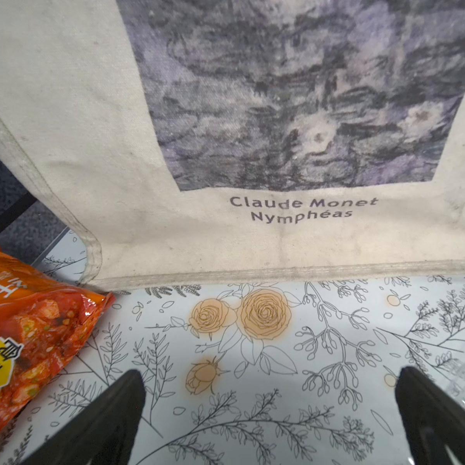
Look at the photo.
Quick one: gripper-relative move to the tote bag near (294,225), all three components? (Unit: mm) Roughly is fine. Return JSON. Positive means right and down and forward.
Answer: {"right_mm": 21, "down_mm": -2, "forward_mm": 117}
